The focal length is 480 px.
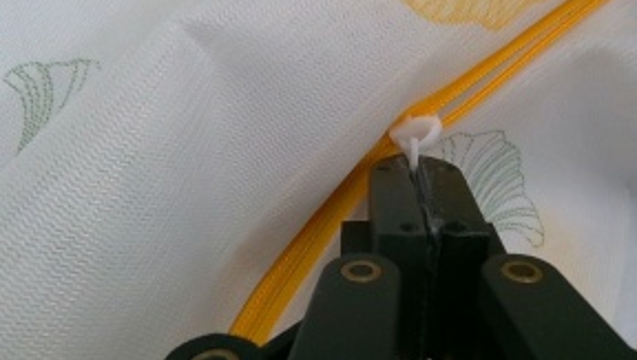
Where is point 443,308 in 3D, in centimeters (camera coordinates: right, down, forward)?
(2.2, 2.2, 8.1)

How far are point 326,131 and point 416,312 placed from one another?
0.126ft

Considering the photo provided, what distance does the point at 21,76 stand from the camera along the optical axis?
0.114 m

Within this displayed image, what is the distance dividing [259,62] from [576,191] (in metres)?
0.119

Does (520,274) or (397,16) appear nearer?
(520,274)

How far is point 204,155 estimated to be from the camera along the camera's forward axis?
8.7cm

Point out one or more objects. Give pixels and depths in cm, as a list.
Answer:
- zipper (514,47): 12.4 cm

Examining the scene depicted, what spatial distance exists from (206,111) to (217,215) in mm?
19

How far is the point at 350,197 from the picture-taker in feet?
0.356

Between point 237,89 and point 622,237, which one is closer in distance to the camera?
point 237,89

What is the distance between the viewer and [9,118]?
111mm

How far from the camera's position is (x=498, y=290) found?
6.4cm

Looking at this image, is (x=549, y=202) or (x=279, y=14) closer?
(x=279, y=14)

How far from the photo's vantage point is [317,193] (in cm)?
10.2

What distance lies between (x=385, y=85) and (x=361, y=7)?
1.5 centimetres

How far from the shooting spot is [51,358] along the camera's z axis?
0.080 m

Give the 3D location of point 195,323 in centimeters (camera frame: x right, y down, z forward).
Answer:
(-2.3, 2.8, 9.5)

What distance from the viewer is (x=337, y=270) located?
0.239ft
